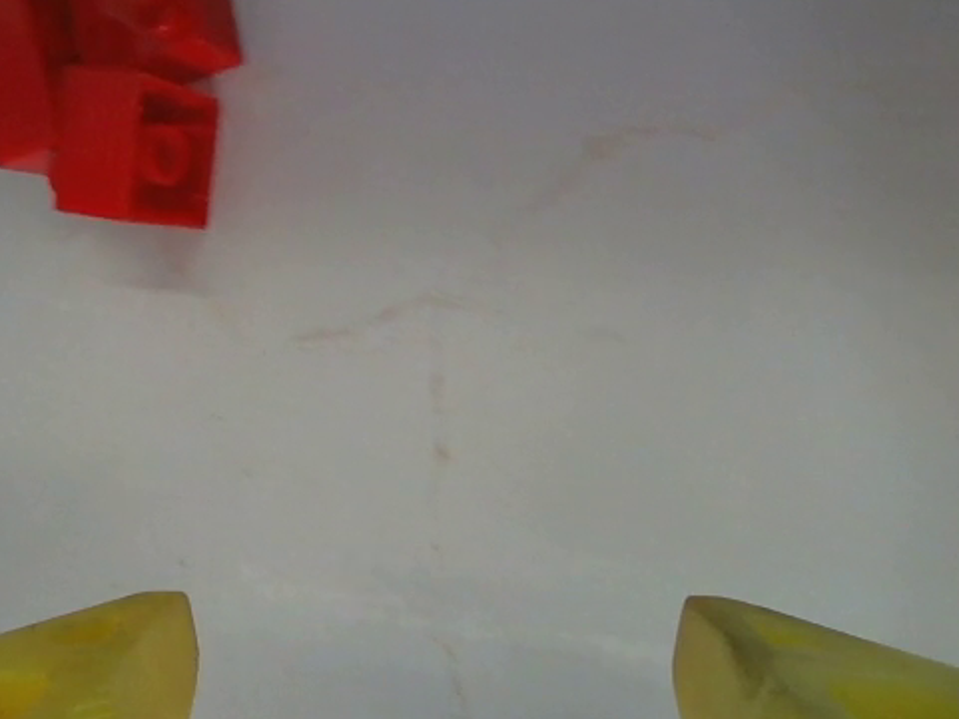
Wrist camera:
<question>Estimate how much forward motion is left before the fingertips draw even with the red legos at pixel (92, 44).</question>
<answer>Around 11.5 cm.</answer>
<question>If you want to line up with the red legos, is it a left or a right move?</question>
<answer>Left.</answer>
<question>Find the gripper-frame vertical offset from the pointing axis to the red legos.</question>
<answer>Up: 5.6 cm.</answer>
